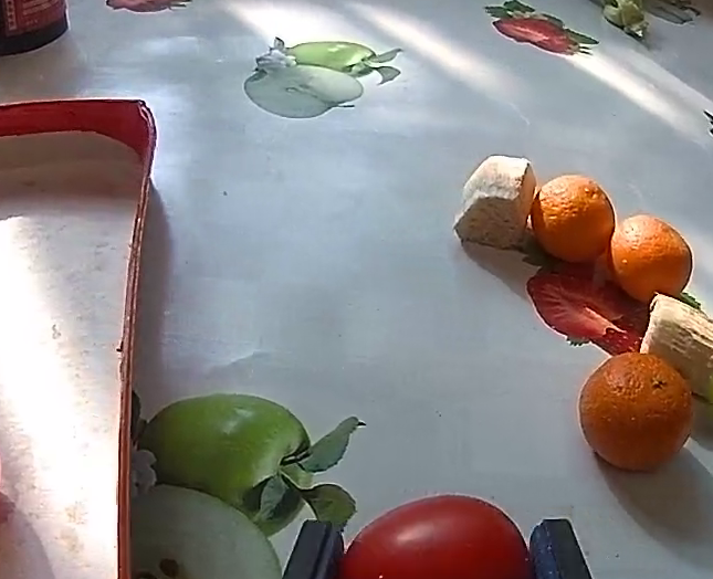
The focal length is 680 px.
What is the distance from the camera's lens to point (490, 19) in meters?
0.438

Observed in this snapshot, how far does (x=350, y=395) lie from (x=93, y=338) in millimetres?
87

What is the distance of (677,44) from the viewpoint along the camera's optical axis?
46.4cm

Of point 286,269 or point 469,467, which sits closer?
point 469,467

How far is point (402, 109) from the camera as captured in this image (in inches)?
13.20

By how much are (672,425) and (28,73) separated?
37.3 cm

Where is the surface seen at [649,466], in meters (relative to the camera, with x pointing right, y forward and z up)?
(0.088, 0.187, -0.053)

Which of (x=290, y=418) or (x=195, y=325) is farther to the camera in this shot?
(x=195, y=325)

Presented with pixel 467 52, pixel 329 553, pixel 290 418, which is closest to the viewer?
pixel 329 553

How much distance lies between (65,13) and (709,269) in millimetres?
401

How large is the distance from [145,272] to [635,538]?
0.190 meters

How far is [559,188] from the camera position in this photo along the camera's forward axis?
0.833 ft

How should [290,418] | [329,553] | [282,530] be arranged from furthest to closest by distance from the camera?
1. [290,418]
2. [282,530]
3. [329,553]

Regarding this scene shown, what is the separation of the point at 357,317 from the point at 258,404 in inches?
1.94

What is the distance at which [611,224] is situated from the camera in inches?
9.99

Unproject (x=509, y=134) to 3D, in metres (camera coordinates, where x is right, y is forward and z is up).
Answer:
(0.074, 0.329, 0.079)

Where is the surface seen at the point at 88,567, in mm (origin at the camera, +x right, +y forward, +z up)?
(-72, 158, -70)

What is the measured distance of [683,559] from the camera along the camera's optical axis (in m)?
0.176

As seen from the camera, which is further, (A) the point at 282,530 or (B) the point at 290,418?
(B) the point at 290,418

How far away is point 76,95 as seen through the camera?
33.3cm

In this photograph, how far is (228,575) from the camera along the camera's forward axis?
0.547ft

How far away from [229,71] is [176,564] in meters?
0.268

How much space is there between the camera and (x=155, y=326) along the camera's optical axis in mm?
225
